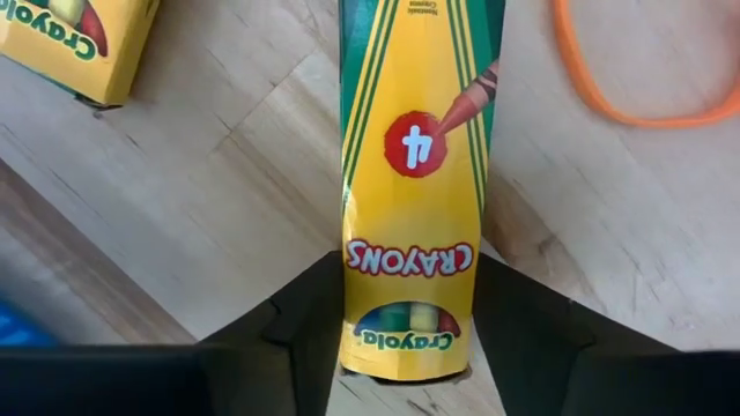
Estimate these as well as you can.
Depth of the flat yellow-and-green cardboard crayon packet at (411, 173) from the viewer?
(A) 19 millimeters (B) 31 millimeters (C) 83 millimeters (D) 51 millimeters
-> C
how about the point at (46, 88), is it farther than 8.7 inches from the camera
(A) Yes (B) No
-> B
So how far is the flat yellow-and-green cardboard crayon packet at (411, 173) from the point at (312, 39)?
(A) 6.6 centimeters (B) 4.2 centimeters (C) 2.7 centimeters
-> B
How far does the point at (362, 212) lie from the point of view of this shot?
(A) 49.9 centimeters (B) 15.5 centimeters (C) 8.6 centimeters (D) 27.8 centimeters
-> C
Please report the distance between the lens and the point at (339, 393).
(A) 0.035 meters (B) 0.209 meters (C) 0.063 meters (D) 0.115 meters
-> D
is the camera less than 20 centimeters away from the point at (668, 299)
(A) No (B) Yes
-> B
